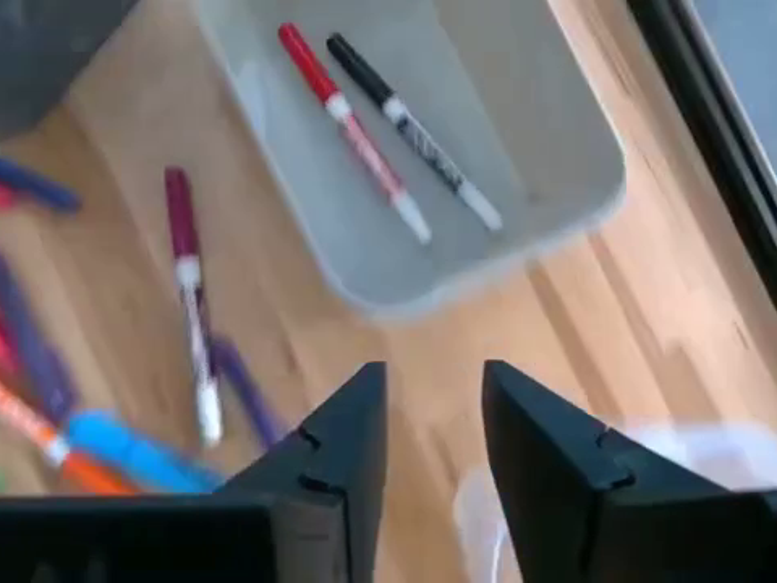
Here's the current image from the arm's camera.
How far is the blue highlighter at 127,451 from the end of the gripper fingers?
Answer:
I'd put it at 18.9 cm.
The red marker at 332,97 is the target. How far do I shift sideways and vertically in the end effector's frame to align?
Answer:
You'd move 4.1 cm left and 5.4 cm up.
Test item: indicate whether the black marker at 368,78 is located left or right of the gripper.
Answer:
The black marker at 368,78? left.
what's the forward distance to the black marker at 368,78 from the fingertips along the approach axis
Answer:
20.0 cm from the fingertips.
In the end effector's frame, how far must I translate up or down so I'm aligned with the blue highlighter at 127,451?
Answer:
Go 9.4 cm down.
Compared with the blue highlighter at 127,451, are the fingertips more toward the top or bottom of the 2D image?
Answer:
The fingertips are nearer the top of the 2D image than the blue highlighter at 127,451.
